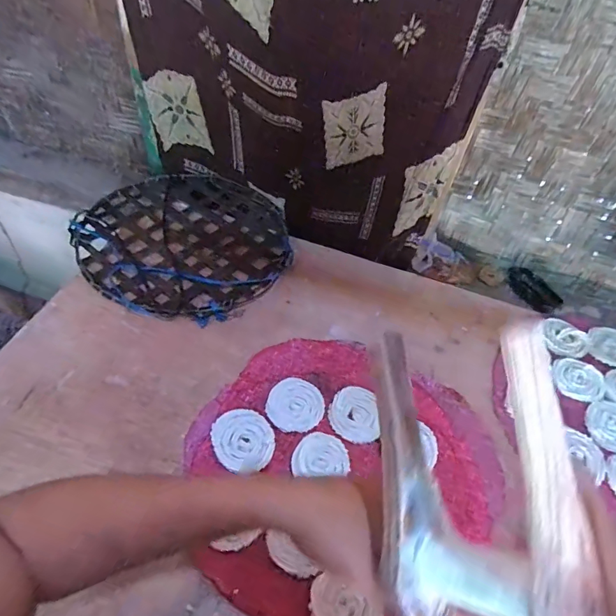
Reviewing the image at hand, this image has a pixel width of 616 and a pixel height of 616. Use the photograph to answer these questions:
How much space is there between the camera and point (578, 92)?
26.84 inches

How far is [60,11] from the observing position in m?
0.88

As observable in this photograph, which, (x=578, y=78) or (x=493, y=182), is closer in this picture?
(x=578, y=78)

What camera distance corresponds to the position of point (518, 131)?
2.478 ft

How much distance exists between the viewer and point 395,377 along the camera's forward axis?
275mm

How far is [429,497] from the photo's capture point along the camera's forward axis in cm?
28.5

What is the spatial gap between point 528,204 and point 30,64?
45.00 inches

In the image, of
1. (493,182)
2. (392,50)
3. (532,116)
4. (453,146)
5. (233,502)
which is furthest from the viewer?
(493,182)

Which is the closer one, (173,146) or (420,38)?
(420,38)

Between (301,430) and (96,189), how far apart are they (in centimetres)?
92.0

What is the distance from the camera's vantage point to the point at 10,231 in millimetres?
1193

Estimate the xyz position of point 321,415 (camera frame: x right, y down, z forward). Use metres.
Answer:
(0.018, 0.148, 0.598)

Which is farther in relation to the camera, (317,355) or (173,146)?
(173,146)

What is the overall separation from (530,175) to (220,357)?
2.127 ft

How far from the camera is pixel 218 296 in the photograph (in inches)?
27.67

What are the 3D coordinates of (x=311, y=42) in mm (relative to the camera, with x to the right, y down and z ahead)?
(5, -382, 626)

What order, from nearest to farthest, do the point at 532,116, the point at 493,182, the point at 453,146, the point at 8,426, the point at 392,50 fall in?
the point at 8,426 < the point at 392,50 < the point at 453,146 < the point at 532,116 < the point at 493,182

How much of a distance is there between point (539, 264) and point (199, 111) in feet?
2.47

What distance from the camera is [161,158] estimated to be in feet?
2.84

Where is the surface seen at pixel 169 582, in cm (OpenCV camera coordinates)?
(-14.5, 28.9, 45.8)

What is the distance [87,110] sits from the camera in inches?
40.98

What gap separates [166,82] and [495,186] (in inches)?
25.05

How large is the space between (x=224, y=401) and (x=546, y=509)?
0.46 metres
